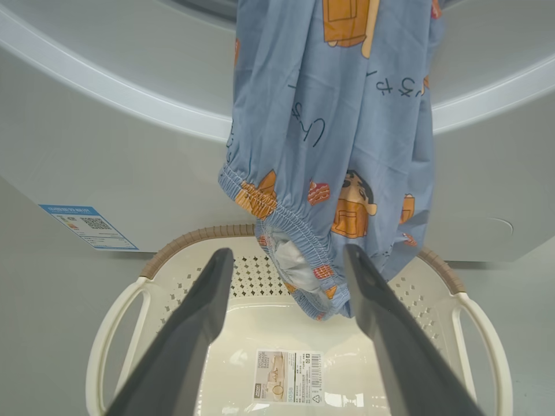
the spot at pixel x=473, y=363 or the spot at pixel x=169, y=274 nearer to camera Answer: The spot at pixel x=169, y=274.
What distance is the spot at pixel x=32, y=309 from the camera at? Report lengths in cm. Answer: Roughly 38.6 cm.
distance from camera to the spot at pixel x=519, y=398? Report lengths in cm. Answer: Roughly 32.1 cm.
Is the spot at pixel x=24, y=40 at a shallower depth than the spot at pixel x=288, y=389? Answer: Yes.
distance the spot at pixel x=473, y=363 and the spot at pixel x=550, y=127
Report lengths in cm. Answer: Roughly 30.7 cm.
How much distance separates the camera from the spot at pixel x=550, y=127? Report lengths in cm. Answer: Roughly 18.9 cm.
